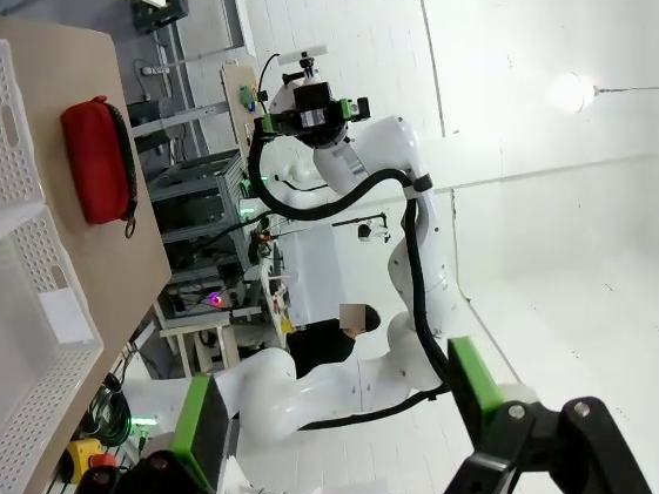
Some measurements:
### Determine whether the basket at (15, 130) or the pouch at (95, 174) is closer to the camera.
basket

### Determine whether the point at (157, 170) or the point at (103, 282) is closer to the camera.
point at (103, 282)

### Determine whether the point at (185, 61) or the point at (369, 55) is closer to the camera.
point at (185, 61)

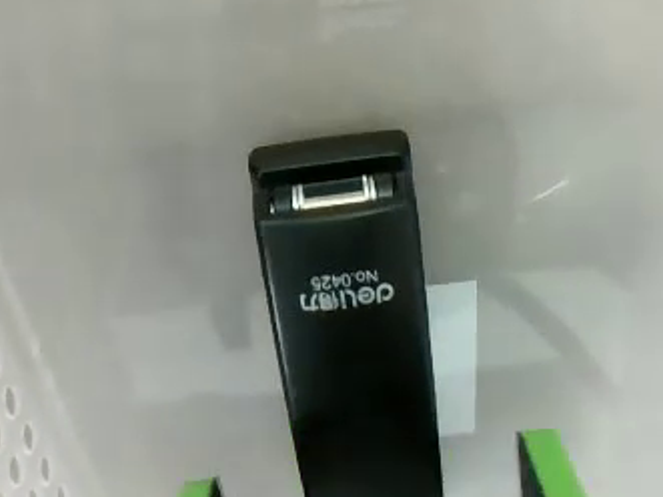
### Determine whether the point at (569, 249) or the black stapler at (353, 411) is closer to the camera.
black stapler at (353, 411)

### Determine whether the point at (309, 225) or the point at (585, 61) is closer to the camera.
point at (309, 225)

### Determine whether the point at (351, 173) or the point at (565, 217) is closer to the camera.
point at (351, 173)

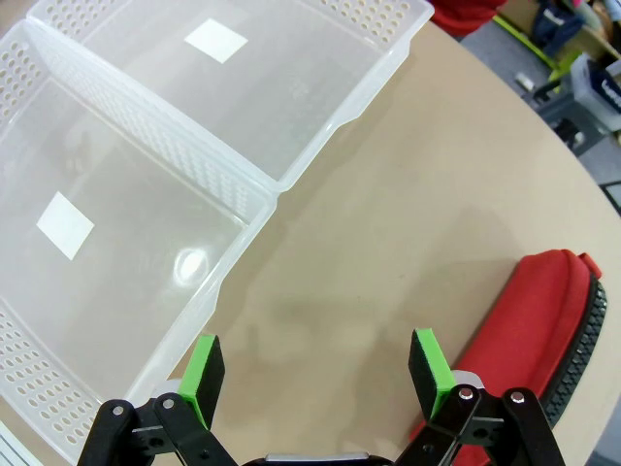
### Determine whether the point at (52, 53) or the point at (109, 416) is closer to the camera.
point at (109, 416)

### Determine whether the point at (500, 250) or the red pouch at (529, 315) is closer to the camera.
red pouch at (529, 315)

